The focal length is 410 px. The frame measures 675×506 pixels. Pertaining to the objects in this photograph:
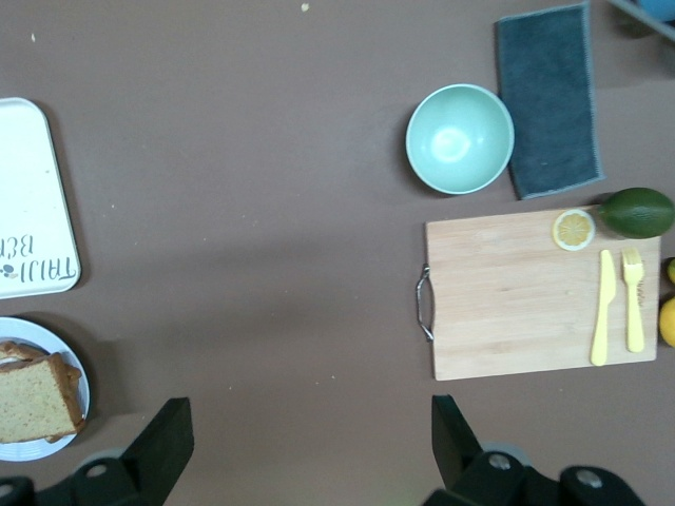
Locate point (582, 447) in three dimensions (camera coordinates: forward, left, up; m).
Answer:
(0.632, -0.380, -0.302)

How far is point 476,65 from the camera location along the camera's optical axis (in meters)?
0.541

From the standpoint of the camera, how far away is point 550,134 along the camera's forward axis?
552 mm

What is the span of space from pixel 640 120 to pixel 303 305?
53.4cm

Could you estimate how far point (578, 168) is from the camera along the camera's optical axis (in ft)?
1.841

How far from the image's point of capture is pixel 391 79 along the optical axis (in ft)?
1.783

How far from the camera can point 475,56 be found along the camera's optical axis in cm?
53.9

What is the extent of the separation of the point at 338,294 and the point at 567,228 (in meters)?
0.335

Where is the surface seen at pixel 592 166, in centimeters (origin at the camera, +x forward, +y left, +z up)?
(56.1, -35.0, 12.3)

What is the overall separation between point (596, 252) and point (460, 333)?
0.731 feet

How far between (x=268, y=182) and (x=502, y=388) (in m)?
0.461

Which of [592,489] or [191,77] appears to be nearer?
[592,489]

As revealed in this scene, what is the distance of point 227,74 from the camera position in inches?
21.29

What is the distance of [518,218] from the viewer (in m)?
0.565

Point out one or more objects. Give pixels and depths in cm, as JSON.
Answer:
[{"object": "cutting board", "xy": [527, 290], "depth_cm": 58.1}]

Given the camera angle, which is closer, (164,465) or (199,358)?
(164,465)

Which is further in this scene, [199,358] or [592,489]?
[199,358]

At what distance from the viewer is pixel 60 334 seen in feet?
1.976
